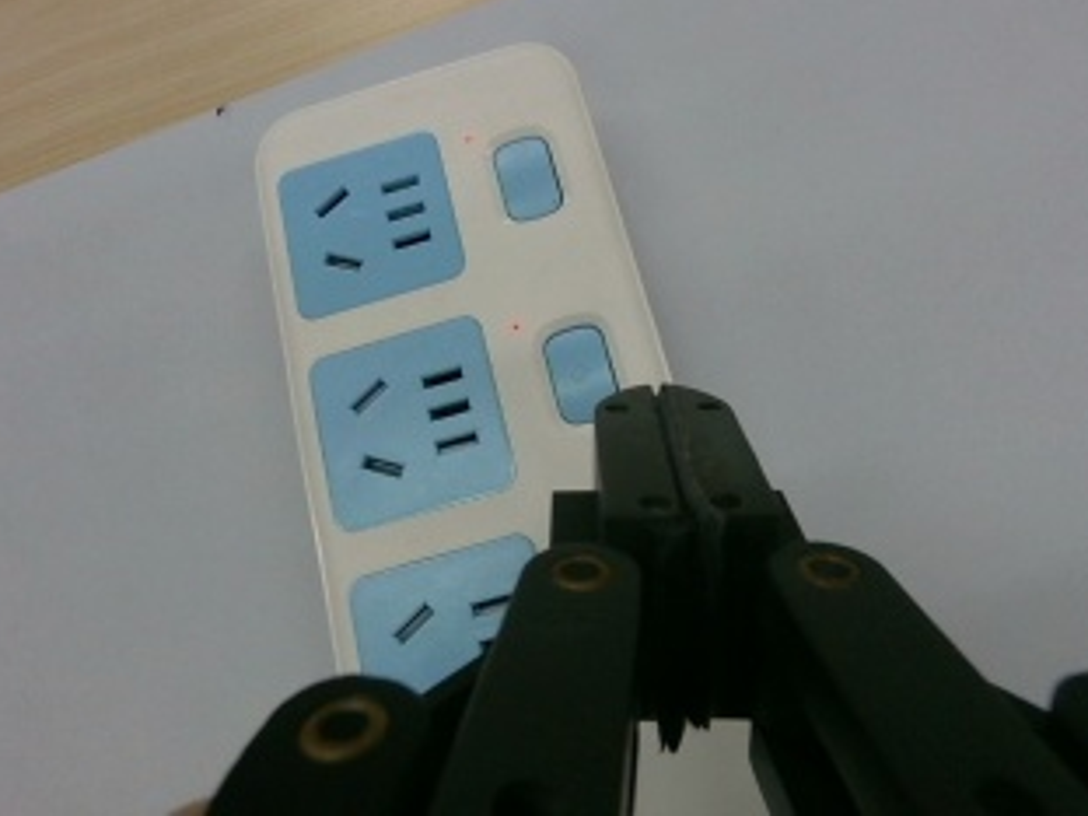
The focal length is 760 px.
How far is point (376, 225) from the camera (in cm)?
15.0
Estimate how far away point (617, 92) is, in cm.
18.6
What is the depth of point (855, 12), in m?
0.184
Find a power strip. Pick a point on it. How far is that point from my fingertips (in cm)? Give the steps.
Where the fingertips would meet: pixel (659, 447), depth: about 11.4 cm
Power strip: pixel (467, 327), depth: about 14.2 cm
Forward = object depth - fingertip depth = 14.2 - 11.4 = 2.8 cm
Right of the fingertips: about -3.3 cm
Down from the fingertips: about -2.0 cm
Straight-line distance = sqrt(forward^2 + right^2 + down^2) = sqrt(2.8^2 + (-3.3)^2 + (-2.0)^2) = 4.8 cm
